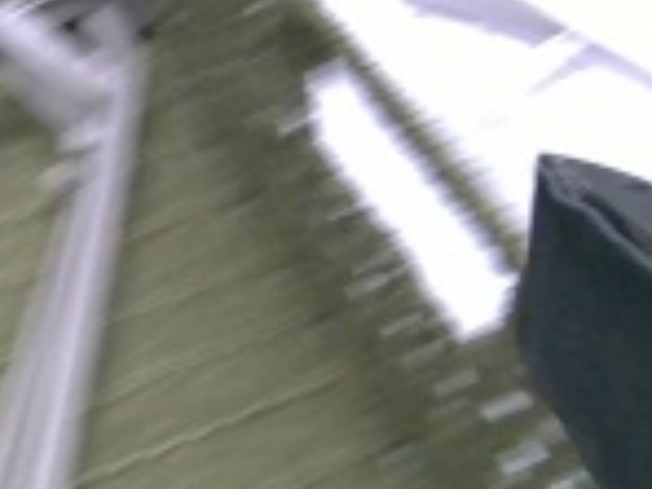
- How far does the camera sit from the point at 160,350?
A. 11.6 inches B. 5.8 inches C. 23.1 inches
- A. 11.6 inches
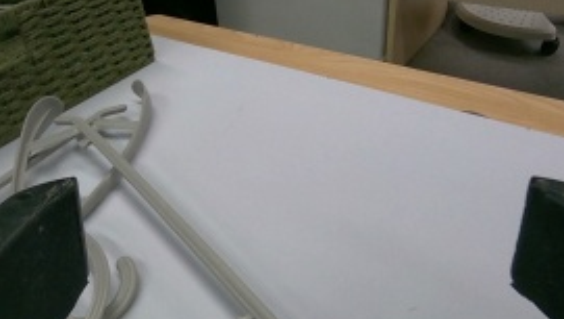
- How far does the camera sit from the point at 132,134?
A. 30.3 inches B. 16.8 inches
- B. 16.8 inches
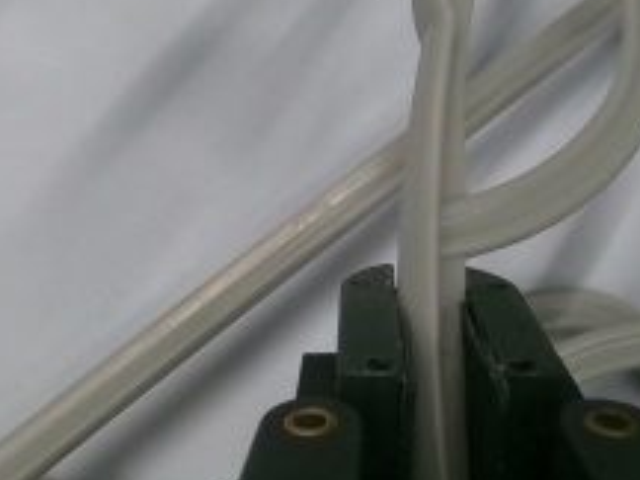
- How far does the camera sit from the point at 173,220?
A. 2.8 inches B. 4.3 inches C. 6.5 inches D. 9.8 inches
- C. 6.5 inches
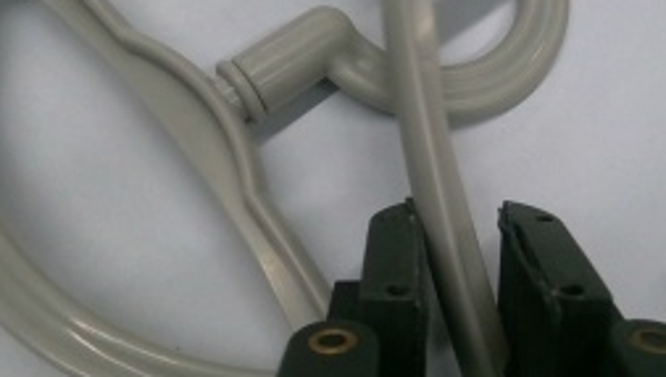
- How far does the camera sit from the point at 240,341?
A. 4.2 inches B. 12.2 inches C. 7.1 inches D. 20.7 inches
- A. 4.2 inches
